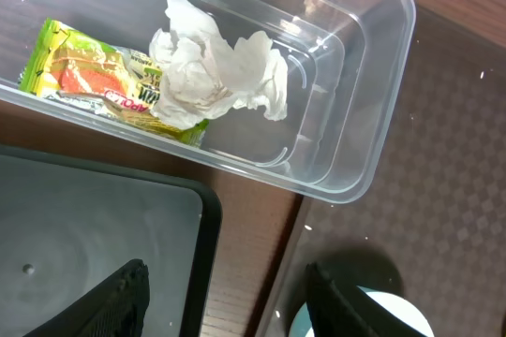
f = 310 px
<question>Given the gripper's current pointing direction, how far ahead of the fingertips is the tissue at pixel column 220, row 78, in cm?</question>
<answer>Approx. 12.9 centimeters</answer>
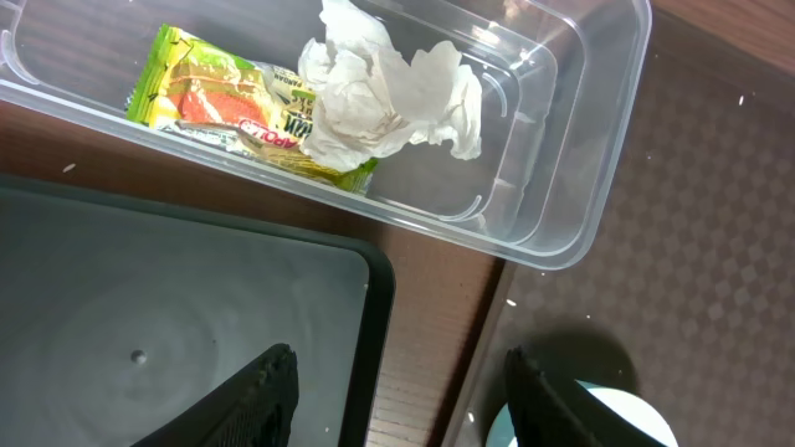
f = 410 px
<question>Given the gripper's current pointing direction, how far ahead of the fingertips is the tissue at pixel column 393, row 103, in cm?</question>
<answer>Approx. 12.9 centimeters</answer>
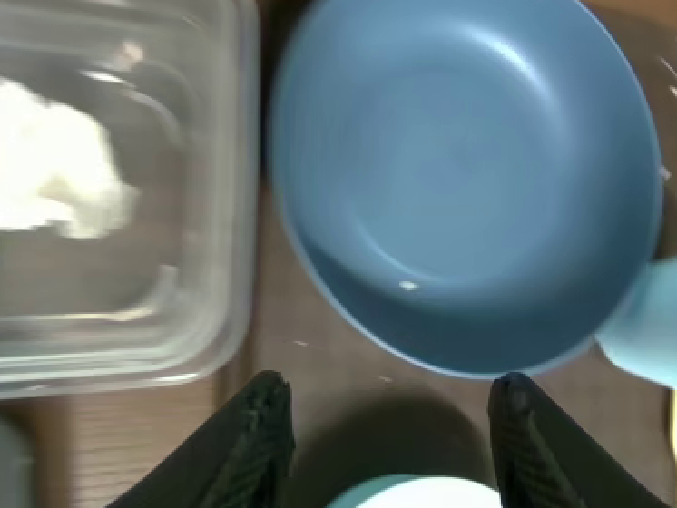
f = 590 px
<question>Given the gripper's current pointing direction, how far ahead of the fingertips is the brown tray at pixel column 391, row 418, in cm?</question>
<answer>Approx. 13.8 centimeters</answer>
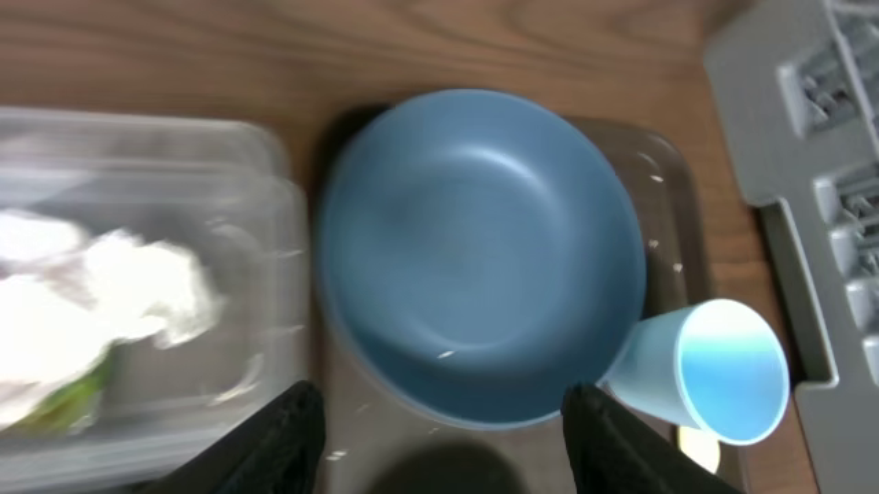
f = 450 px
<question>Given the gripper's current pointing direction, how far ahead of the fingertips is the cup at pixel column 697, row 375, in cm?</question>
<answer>Approx. 15.6 centimeters</answer>
